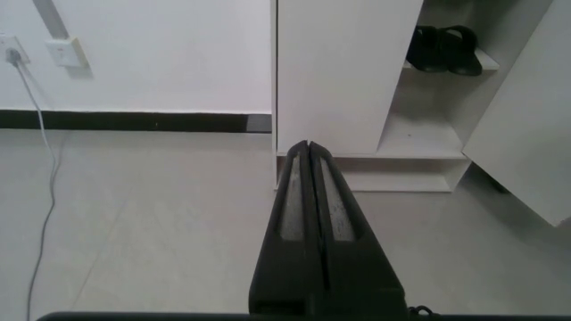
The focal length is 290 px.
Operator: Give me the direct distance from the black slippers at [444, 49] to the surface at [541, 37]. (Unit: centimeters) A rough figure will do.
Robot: 16 centimeters.
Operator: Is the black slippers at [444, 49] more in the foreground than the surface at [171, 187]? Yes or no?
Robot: Yes.
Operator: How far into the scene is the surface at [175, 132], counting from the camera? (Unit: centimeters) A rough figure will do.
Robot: 95 centimeters.
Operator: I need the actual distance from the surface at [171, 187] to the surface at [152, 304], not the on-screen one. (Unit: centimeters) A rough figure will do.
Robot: 30 centimeters.
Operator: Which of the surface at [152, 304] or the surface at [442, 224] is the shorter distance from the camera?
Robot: The surface at [152, 304].
